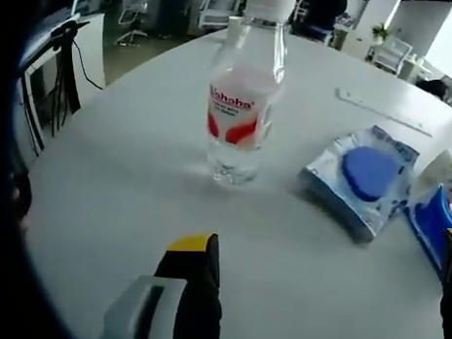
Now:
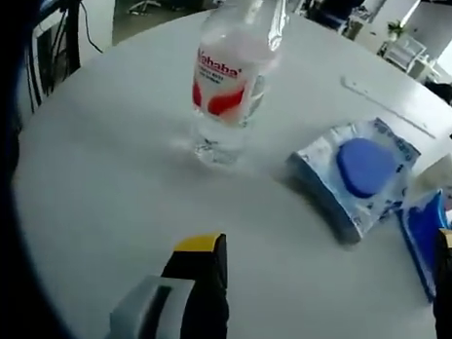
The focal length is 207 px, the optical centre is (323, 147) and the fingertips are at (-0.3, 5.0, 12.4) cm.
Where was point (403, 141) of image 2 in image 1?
[402, 144]
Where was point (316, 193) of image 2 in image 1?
[328, 201]
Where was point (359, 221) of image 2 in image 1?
[371, 222]
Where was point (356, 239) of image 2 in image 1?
[369, 238]
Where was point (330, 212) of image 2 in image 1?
[344, 217]
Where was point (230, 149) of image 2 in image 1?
[246, 171]
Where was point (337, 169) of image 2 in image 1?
[344, 177]
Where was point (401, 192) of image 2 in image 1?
[406, 191]
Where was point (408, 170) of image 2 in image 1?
[409, 171]
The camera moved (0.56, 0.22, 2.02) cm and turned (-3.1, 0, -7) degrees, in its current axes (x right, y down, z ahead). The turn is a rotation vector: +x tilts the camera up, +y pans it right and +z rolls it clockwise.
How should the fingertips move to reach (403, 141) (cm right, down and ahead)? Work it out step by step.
Same point in image 1: (402, 144)
Lens distortion: small
With the camera's turn undone = (402, 144) rotated by (3.1, 0, 7) degrees = (403, 142)
Parallax in y = 142 - 141 = 1 px, too small to triangulate
Depth by eye ≈ 32.7 cm
Right of the camera ≈ 13.3 cm
Down from the camera ≈ -1.0 cm
From the fingertips = (right, down, depth) - fingertips = (13.3, -1.0, 32.7) - (-0.3, 5.0, 12.4) = (13.6, -6.0, 20.3) cm
Between the fingers? no
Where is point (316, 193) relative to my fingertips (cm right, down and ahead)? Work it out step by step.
Same point in image 1: (328, 201)
Lens distortion: small
With the camera's turn undone = (328, 201) rotated by (3.1, 0, 7) degrees = (322, 189)
Parallax in x = 322 - 316 = 6 px, too small to triangulate
Depth by eye ≈ 18.9 cm
Right of the camera = (x - centre x) · depth / focal length = (316 - 323) · 18.9 / 207 = -0.6 cm
Down from the camera = (y - centre y) · depth / focal length = (193 - 147) · 18.9 / 207 = 4.2 cm
From the fingertips = (right, down, depth) - fingertips = (-0.6, 4.2, 18.9) - (-0.3, 5.0, 12.4) = (-0.3, -0.8, 6.5) cm
Between the fingers? no
